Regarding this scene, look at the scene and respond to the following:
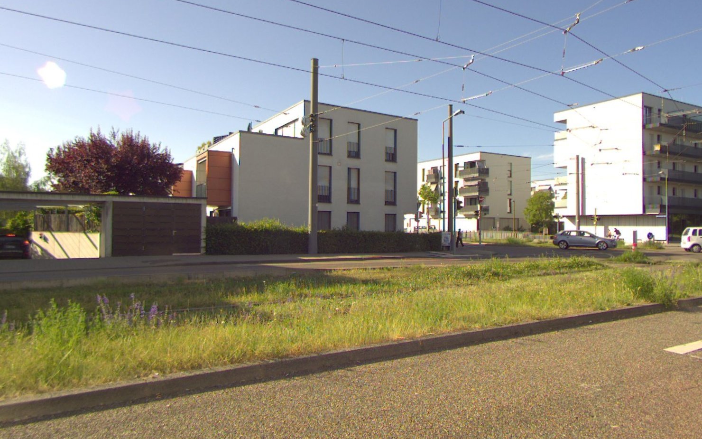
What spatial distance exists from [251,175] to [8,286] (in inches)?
695

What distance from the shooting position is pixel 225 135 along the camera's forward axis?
2830 centimetres

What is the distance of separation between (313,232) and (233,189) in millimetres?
5901

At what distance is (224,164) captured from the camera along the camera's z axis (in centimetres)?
2717

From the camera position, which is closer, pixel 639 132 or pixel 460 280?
pixel 460 280

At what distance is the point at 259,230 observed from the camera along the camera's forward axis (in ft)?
75.5

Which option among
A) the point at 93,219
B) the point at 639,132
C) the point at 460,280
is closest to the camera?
the point at 460,280

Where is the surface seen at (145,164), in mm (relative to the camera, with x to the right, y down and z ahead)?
(-11785, -2998, 26082)

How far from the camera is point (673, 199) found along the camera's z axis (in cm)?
5902

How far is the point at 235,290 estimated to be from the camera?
9.88 m

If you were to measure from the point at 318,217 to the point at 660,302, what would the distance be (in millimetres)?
22501

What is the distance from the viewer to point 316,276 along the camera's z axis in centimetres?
1267

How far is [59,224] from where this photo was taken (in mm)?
26546

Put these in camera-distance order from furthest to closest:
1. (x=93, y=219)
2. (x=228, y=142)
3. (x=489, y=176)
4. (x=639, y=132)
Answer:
1. (x=489, y=176)
2. (x=639, y=132)
3. (x=228, y=142)
4. (x=93, y=219)

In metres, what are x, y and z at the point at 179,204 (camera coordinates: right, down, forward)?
(-7.94, -0.65, 21.08)

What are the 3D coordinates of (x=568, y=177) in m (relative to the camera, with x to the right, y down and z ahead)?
(27.88, -5.22, 62.06)

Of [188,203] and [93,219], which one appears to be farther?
[93,219]

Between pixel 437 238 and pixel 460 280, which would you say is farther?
pixel 437 238

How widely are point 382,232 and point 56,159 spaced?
2140cm

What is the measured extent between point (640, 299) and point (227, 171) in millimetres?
22891

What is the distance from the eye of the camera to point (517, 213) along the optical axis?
81281mm

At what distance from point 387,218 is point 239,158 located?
457 inches

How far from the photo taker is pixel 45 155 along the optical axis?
3022cm
